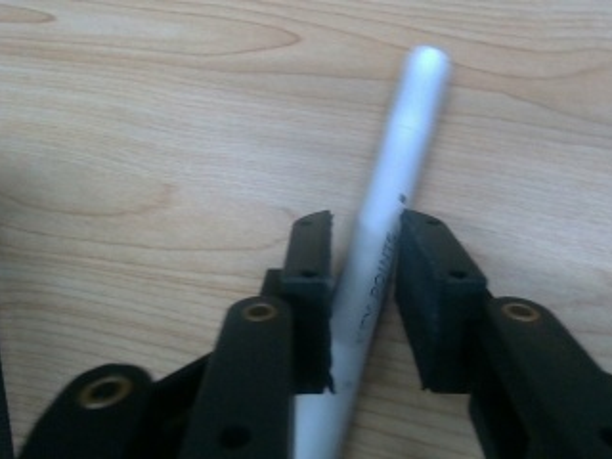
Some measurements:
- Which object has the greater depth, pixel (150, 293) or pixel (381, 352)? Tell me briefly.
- Of pixel (150, 293) and pixel (381, 352), the camera is farther from pixel (150, 293).
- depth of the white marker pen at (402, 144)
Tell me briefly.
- The white marker pen at (402, 144) has a depth from the camera of 0.107 metres.
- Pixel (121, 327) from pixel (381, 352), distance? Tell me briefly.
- The estimated distance from pixel (381, 352) to pixel (121, 327) is 0.074 metres.
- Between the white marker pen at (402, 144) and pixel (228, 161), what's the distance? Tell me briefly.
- Pixel (228, 161) lies at a distance from the white marker pen at (402, 144) of about 0.054 metres.
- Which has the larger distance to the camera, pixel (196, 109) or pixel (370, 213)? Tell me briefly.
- Comparing pixel (370, 213) and pixel (196, 109), the more distant object is pixel (196, 109).
